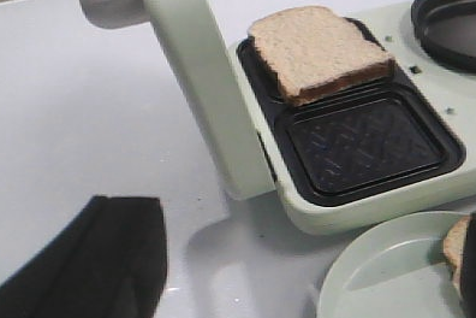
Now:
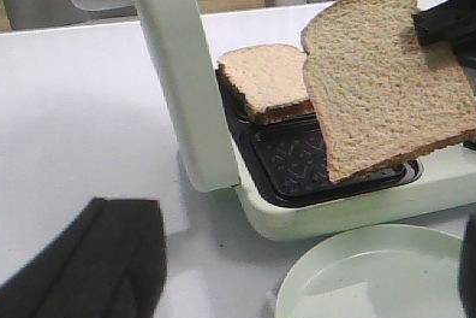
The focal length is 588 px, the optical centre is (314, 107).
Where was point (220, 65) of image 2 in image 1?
[250, 38]
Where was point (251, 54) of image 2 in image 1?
[282, 21]
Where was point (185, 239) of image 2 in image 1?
[225, 228]
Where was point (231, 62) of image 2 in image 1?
[261, 32]
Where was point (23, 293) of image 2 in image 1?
on the gripper
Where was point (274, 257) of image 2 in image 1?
[317, 247]
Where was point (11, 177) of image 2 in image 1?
[53, 163]
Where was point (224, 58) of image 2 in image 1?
[253, 28]
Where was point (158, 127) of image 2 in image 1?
hidden
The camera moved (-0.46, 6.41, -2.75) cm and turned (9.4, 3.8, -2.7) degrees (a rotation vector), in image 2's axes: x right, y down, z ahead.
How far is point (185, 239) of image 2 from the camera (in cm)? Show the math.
Same point in image 1: (225, 228)
Lens distortion: small
With the camera's turn undone = (225, 228) rotated by (-9.4, -3.8, 2.7) degrees = (171, 330)
Shift in y = 330 − 239 = 91 px
Pixels from centre = 330 − 107 = 223 px
Depth = (focal length × move down − pixels from centre × move ahead) / shift = (588 × 6.41 − 223 × (-2.75)) / 91 = (3769.08 − (-613.25)) / 91 = 4382.33 / 91 = 48.2 cm
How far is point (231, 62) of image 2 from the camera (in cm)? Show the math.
Same point in image 1: (261, 32)
Lens distortion: small
With the camera's turn undone = (261, 32) rotated by (-9.4, -3.8, 2.7) degrees = (223, 125)
Shift in y = 125 − 62 = 63 px
Pixels from centre = 125 − 107 = 18 px
Depth = (focal length × move down − pixels from centre × move ahead) / shift = (588 × 6.41 − 18 × (-2.75)) / 63 = (3769.08 − (-49.5)) / 63 = 3818.58 / 63 = 60.6 cm
